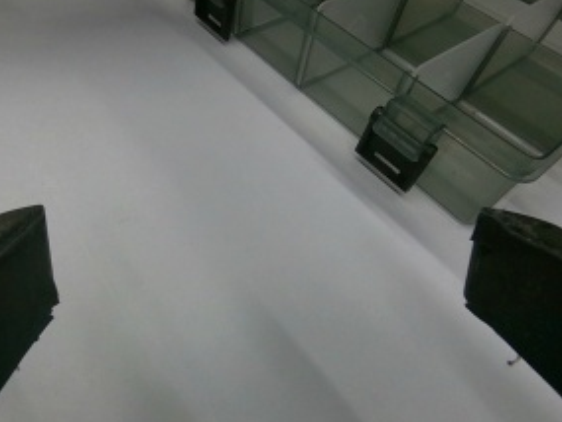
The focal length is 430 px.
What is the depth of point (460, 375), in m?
0.132
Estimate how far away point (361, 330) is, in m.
0.138
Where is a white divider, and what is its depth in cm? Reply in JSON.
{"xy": [359, 10], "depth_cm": 19.1}
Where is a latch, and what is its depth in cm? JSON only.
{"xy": [395, 148], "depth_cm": 16.2}
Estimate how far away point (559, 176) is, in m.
0.184
